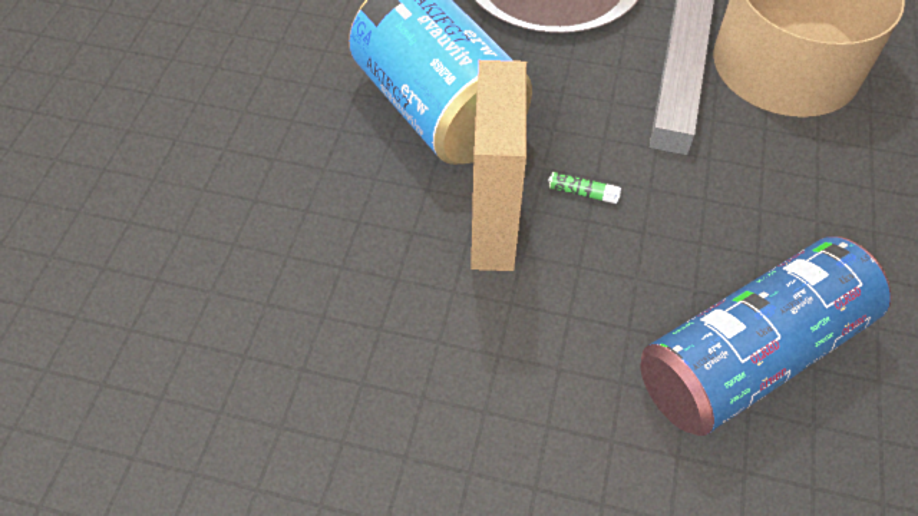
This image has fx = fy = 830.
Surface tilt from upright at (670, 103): 90°
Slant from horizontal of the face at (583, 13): 0°
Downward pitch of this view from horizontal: 57°
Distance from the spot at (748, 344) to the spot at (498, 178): 14.9 cm
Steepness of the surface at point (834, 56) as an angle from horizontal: 90°
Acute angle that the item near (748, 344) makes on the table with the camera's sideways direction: 32°
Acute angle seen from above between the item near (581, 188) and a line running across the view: 17°
